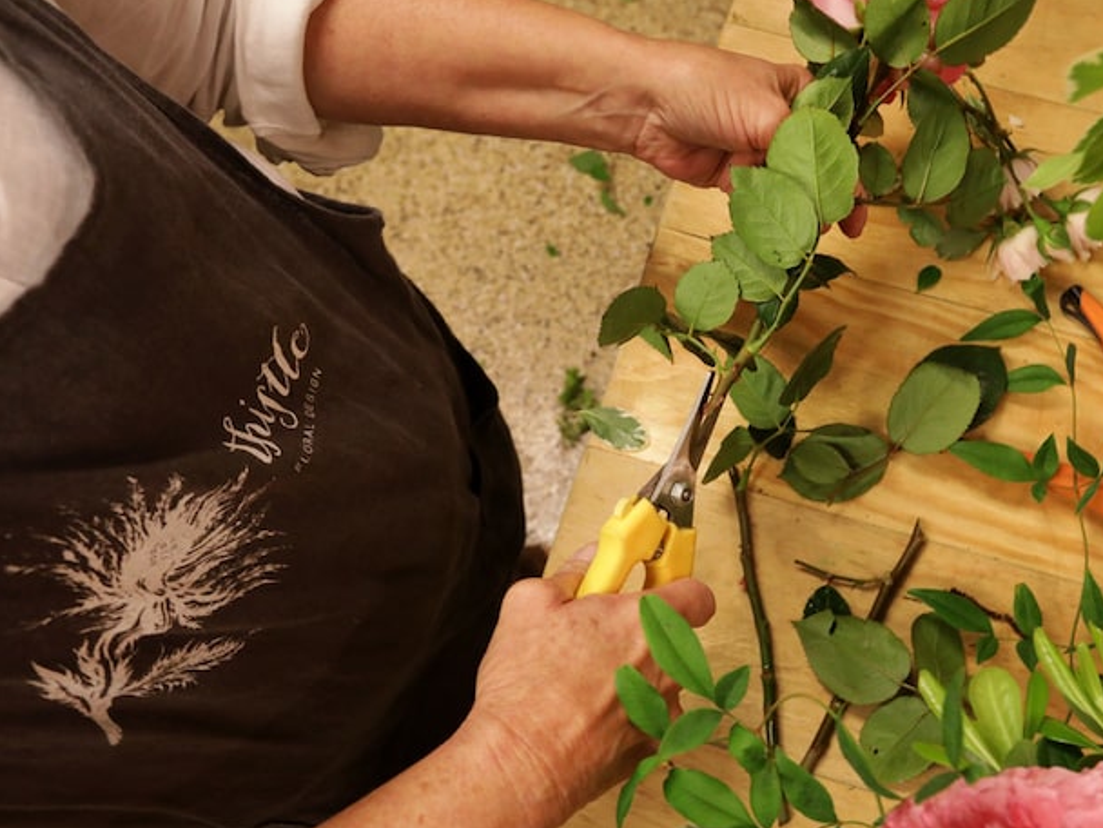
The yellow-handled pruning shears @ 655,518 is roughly 4.3cm across.
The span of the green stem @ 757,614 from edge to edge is 0.8cm.
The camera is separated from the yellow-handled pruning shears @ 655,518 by 76.1cm.
